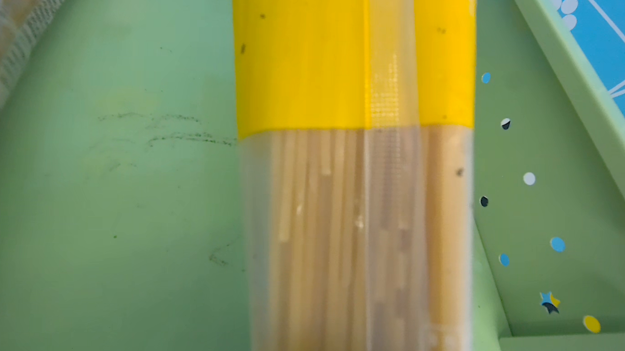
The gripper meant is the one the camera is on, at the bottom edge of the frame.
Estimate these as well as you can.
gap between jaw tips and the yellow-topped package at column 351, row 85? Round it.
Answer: The gap is 0.07 m.
